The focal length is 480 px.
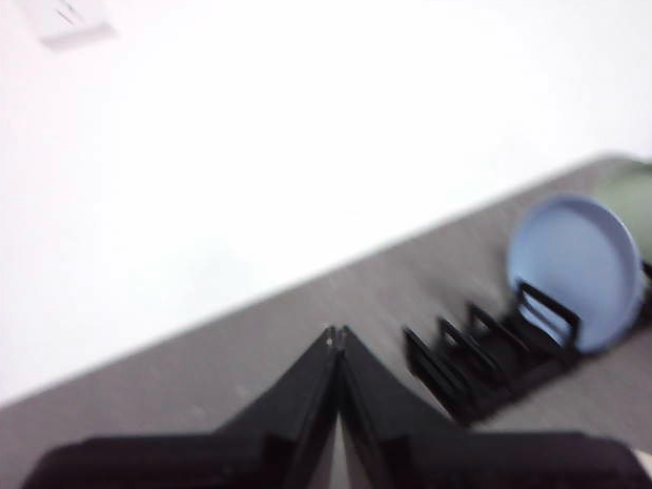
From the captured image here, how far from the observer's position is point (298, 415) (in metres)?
0.084

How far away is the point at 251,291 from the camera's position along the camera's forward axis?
2.901ft

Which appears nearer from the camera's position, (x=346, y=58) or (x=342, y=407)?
(x=342, y=407)

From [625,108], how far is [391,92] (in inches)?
24.02

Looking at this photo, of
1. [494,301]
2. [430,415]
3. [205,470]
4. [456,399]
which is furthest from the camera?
[494,301]

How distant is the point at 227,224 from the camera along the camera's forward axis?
0.807 meters

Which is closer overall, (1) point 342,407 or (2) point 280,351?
(1) point 342,407

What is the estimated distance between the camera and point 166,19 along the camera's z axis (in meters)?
0.637

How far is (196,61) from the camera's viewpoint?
0.676 meters

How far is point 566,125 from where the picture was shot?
1.015 m

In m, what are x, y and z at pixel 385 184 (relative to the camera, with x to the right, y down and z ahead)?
(0.112, -0.114, 0.900)

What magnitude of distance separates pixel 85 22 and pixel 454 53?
1.872 ft

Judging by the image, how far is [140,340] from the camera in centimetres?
83.4

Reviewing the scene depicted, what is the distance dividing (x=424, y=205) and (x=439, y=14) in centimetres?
34.7

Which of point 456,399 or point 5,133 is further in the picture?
point 5,133

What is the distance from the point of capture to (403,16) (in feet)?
2.501

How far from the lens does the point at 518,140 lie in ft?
3.219

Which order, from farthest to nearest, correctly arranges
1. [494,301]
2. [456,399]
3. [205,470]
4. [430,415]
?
[494,301] → [456,399] → [430,415] → [205,470]

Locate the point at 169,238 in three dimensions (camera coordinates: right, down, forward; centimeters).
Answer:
(-25.1, -1.0, 77.6)

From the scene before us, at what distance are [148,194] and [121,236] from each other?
7.9cm

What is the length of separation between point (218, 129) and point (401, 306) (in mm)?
406

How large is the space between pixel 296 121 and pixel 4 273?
483 mm

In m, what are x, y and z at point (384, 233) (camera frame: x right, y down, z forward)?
(0.117, -0.021, 0.952)
